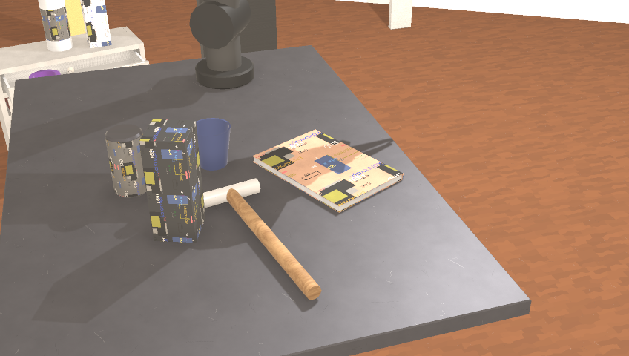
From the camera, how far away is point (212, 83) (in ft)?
5.740

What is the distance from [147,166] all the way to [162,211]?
3.38 inches

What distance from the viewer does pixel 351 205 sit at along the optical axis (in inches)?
51.76

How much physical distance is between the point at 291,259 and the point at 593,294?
4.466 ft

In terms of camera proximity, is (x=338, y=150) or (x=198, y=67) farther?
(x=198, y=67)

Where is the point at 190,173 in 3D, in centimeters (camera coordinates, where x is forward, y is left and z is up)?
(116.4, 19.7, 0.8)

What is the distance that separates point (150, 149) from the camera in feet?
3.727

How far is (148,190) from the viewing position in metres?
1.176

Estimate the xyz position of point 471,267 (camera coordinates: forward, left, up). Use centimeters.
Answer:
(116.2, -24.9, -14.2)

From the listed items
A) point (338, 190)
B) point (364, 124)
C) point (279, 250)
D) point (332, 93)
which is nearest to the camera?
point (279, 250)

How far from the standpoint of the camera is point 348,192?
132.9 cm

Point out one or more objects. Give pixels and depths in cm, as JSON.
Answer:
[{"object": "hammer", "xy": [263, 232], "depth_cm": 120.6}, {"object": "can", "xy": [126, 160], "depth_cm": 130.0}, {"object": "book", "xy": [328, 170], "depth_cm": 139.8}, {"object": "cup", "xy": [213, 144], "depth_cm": 138.9}]

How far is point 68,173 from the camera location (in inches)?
55.99

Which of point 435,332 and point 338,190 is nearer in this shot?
point 435,332

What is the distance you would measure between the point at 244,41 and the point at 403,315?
6.247 feet

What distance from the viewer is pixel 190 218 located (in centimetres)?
119.7

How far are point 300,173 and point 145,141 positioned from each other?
0.351 m

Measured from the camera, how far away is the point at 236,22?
1.689m
